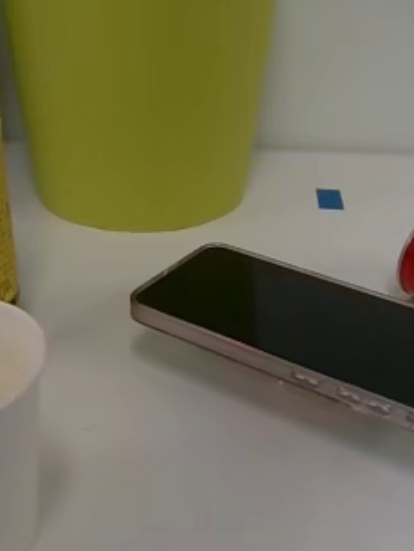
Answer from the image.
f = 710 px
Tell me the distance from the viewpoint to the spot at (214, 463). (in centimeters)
29.7 centimeters.
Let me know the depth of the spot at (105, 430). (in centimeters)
31.1 centimeters.
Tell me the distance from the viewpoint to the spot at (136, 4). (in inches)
15.7 inches.
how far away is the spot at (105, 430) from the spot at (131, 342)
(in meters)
0.068 meters.
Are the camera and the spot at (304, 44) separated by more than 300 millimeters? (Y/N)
Y.
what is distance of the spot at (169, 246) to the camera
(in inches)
18.5 inches.
